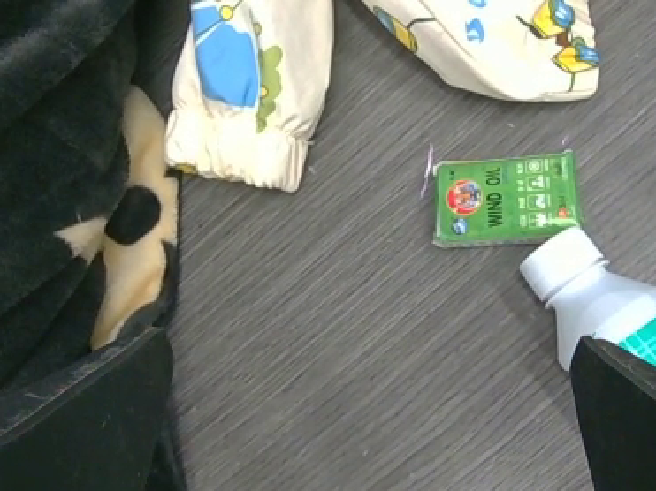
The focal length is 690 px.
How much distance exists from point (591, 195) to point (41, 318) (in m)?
0.225

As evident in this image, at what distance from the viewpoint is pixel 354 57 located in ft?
1.104

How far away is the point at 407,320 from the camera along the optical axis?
30.3 cm

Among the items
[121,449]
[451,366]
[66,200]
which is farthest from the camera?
[451,366]

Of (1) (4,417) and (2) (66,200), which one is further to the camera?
(2) (66,200)

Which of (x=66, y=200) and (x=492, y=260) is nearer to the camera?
(x=66, y=200)

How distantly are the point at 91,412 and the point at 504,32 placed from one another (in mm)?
226

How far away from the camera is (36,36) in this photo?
0.248 meters

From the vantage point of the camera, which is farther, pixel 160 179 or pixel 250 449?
pixel 160 179

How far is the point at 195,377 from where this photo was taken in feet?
1.092

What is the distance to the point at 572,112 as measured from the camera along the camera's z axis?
11.63 inches

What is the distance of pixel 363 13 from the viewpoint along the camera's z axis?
340 mm

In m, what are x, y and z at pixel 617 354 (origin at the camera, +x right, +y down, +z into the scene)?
(0.054, 0.020, 0.124)

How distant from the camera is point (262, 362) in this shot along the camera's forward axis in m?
0.322

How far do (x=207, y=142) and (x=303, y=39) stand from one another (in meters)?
0.062

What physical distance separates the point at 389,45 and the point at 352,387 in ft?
0.531

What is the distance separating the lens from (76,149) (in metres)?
0.273

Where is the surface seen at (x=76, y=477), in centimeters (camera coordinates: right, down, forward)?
(-3.8, 3.5, 10.6)

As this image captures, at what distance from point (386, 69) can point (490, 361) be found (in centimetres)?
14.5

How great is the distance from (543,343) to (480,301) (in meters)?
0.032

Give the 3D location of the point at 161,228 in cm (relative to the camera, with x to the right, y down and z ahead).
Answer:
(-7.9, -0.8, 34.0)

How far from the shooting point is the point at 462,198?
28.4 cm

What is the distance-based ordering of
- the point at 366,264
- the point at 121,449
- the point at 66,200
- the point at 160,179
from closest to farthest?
the point at 121,449
the point at 66,200
the point at 366,264
the point at 160,179
